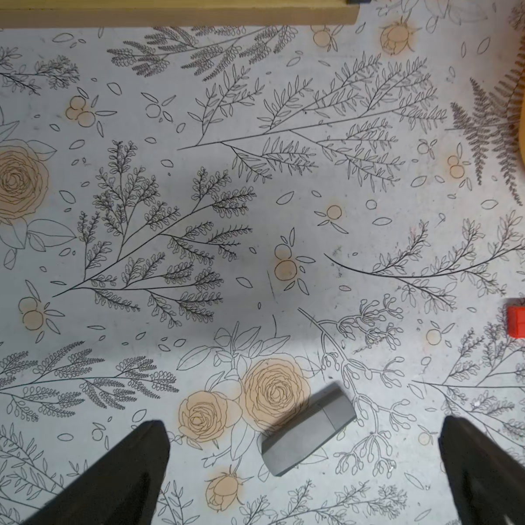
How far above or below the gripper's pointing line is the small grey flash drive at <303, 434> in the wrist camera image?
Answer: From the hand camera's perspective, the small grey flash drive at <303, 434> is offset from the gripper centerline by 6.0 centimetres down.
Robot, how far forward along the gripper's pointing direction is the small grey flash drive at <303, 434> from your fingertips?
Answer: Along the gripper's pointing direction, the small grey flash drive at <303, 434> lies ahead of the fingertips by 4.0 centimetres.
